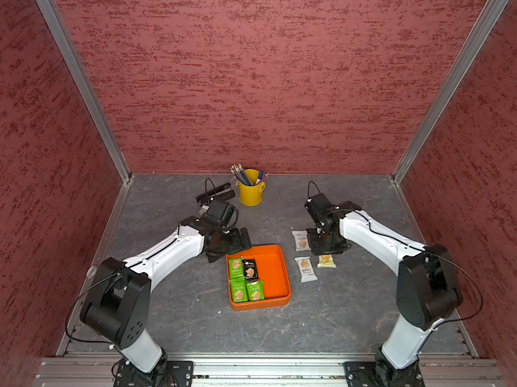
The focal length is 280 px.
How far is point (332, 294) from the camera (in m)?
0.907
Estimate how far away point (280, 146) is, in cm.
115.1
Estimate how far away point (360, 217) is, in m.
0.632
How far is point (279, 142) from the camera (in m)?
1.133
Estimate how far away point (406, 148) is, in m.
1.159
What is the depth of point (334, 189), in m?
1.192
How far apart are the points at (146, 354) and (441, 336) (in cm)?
81.6
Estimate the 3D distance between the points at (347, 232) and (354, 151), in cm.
64.6
